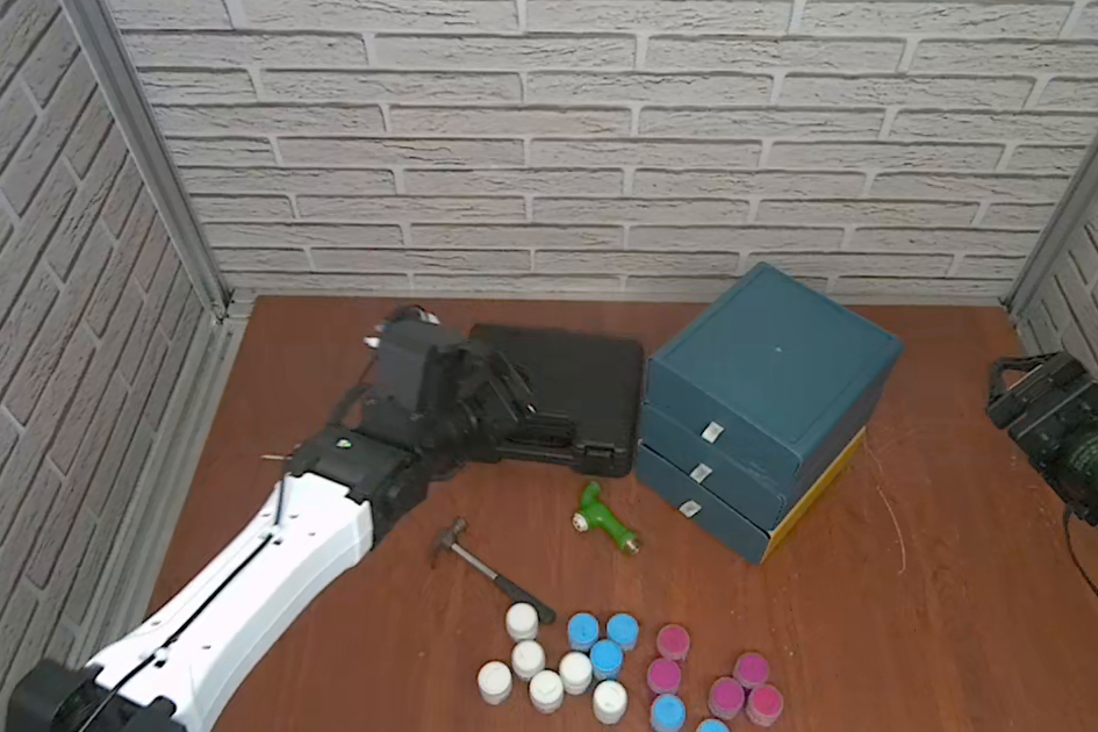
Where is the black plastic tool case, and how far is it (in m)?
(519, 393), 0.749 m
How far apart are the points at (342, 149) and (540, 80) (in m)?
0.272
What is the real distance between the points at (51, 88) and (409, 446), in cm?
61.2
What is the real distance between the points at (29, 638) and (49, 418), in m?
0.224
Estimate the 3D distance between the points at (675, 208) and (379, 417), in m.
0.650
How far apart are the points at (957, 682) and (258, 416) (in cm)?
89.1
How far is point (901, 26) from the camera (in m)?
0.946
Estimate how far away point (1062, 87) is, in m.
1.009
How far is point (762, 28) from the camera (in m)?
0.957
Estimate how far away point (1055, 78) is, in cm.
99.8
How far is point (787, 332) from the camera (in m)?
0.909
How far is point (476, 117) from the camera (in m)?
1.035
